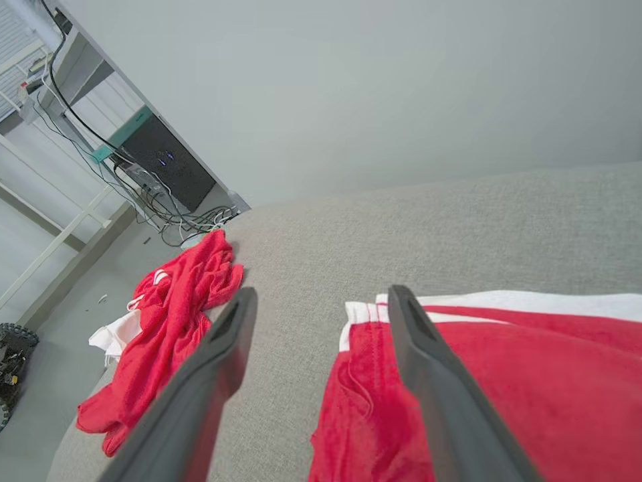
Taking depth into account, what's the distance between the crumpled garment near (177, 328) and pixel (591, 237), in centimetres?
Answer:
Approx. 35.6 cm
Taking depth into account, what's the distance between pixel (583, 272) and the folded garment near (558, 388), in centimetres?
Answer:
Approx. 8.5 cm
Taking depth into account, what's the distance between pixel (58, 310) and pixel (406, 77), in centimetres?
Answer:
Approx. 211.5 cm
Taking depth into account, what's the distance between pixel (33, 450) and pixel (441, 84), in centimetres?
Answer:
Approx. 157.6 cm
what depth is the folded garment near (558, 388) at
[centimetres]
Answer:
Approx. 14.2 cm
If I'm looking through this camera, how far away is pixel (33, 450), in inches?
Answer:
Approx. 39.9 in
